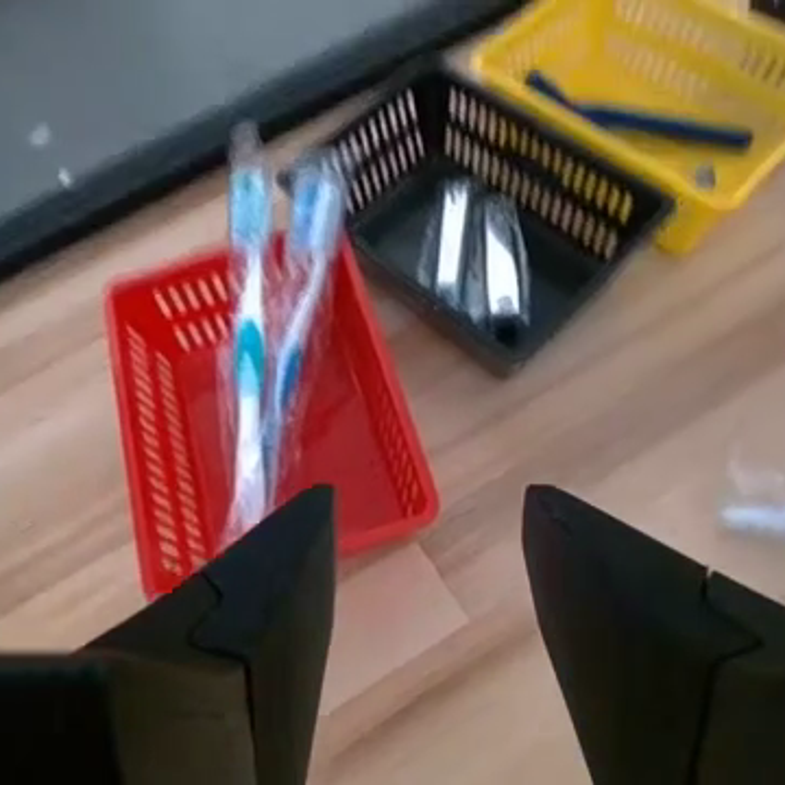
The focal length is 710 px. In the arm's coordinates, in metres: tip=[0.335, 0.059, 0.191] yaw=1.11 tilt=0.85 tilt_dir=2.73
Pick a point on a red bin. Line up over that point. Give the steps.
Red bin: pixel (256, 415)
Where the gripper would land: (425, 686)
Gap right in the image ~ -0.069 m
Gap up in the image ~ 0.103 m
Image right, in the arm's axes = (cos(yaw), sin(yaw)) = (cos(1.11), sin(1.11)) = (0.445, 0.896)
Image up, in the arm's axes = (-sin(yaw), cos(yaw)) = (-0.896, 0.445)
Move = gap right * image right + gap up * image up = -0.069 * (0.445, 0.896) + 0.103 * (-0.896, 0.445) = (-0.123, -0.016) m
Target = tip + move = (0.335, 0.059) + (-0.123, -0.016) = (0.212, 0.043) m
Distance to move = sqrt((-0.123)**2 + (-0.016)**2) = 0.124 m
Already lined up (within 0.02 m)? 0.124 >= 0.02, so no
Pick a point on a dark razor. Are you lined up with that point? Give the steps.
Dark razor: pixel (661, 123)
Where the gripper would land: (425, 686)
Gap right in the image ~ 0.137 m
Gap up in the image ~ 0.279 m
Image right, in the arm's axes = (cos(yaw), sin(yaw)) = (cos(1.11), sin(1.11)) = (0.445, 0.896)
Image up, in the arm's axes = (-sin(yaw), cos(yaw)) = (-0.896, 0.445)
Move = gap right * image right + gap up * image up = 0.137 * (0.445, 0.896) + 0.279 * (-0.896, 0.445) = (-0.189, 0.247) m
Target = tip + move = (0.335, 0.059) + (-0.189, 0.247) = (0.146, 0.306) m
Distance to move = sqrt((-0.189)**2 + 0.247**2) = 0.311 m
Lined up (within 0.02 m)? 0.311 >= 0.02, so no
